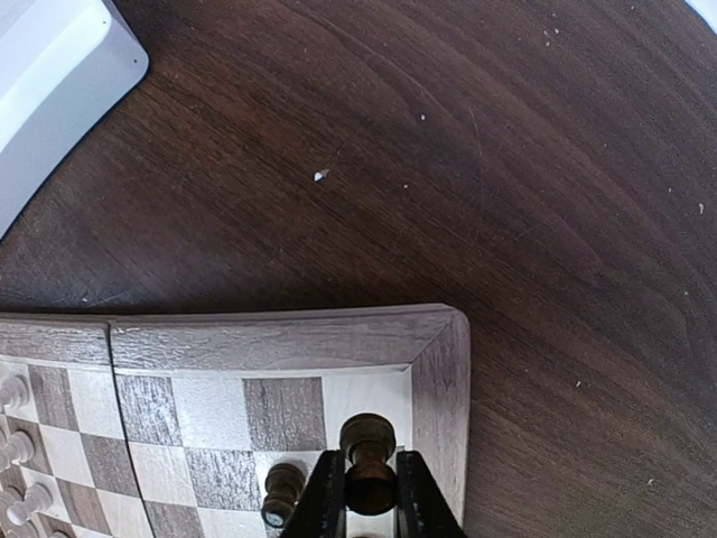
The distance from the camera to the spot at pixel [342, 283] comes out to sixteen centimetres.
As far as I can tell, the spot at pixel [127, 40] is twelve centimetres from the camera.
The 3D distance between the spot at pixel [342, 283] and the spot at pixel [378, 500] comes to nine centimetres.
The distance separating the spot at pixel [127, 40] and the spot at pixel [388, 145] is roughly thirteen centimetres.
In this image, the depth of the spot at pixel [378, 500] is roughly eight centimetres.
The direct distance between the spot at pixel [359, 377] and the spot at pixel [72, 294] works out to fifteen centimetres.
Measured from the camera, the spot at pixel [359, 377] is thirteen centimetres away.
